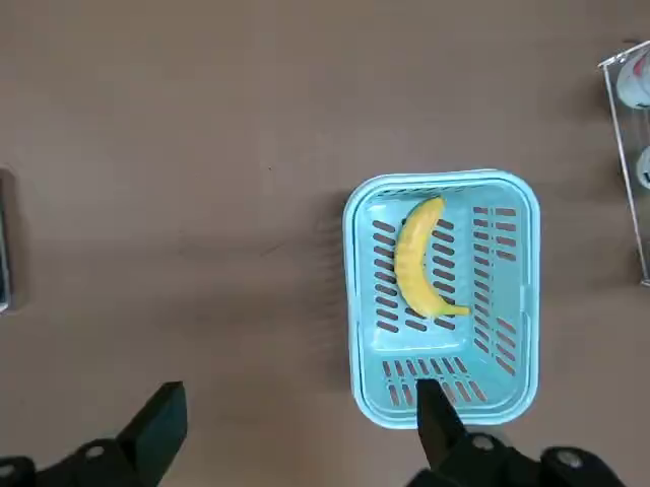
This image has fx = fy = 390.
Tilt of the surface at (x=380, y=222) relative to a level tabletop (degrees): 4
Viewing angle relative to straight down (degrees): 7
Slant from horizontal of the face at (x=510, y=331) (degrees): 86
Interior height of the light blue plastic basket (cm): 14.9
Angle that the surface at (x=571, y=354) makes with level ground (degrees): 0
